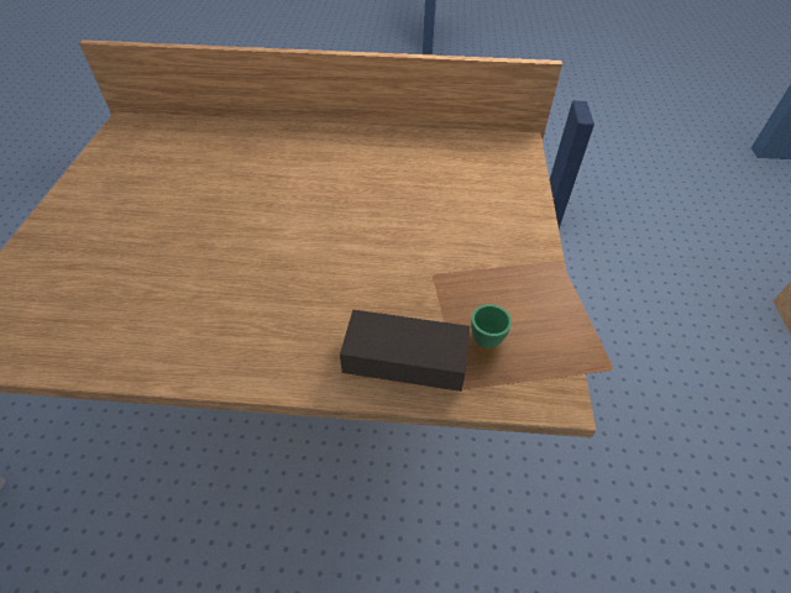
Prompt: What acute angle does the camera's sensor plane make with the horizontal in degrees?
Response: 40

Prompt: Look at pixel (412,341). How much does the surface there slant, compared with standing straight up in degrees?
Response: 90

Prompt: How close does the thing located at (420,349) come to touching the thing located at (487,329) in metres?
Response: 0.008

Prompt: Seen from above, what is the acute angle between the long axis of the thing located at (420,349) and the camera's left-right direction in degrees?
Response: 10

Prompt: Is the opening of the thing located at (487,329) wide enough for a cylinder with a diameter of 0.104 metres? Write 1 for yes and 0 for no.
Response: 0

